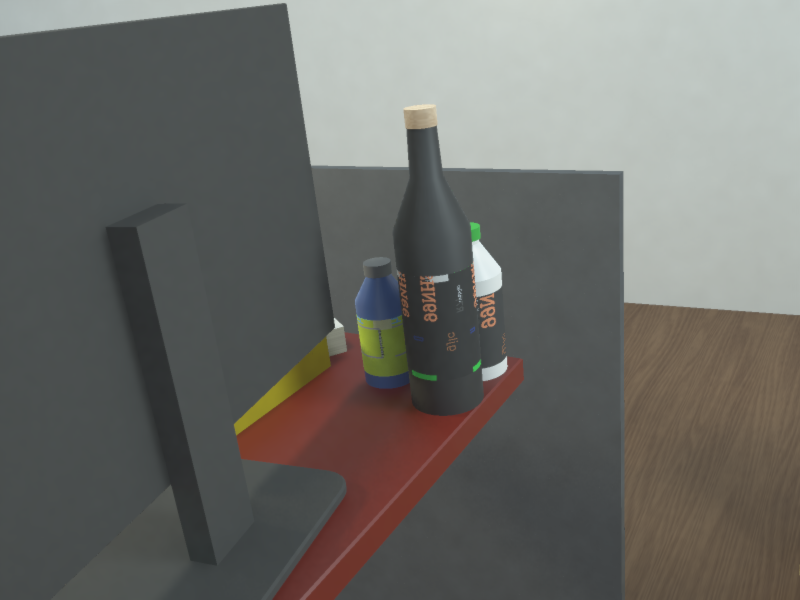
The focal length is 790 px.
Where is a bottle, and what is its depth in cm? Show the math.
Pixel: (436, 279)
Edge pixels: (420, 105), (448, 415)
Apparent size = √((448 − 420)² + (415 − 105)²) = 311 px
Real size ≈ 30.4 cm
Distance = focal length × real size / apparent size = 790 × 30.4 / 311 = 77.2 cm
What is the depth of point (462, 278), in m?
0.749
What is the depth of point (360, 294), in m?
0.842
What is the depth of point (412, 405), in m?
0.821
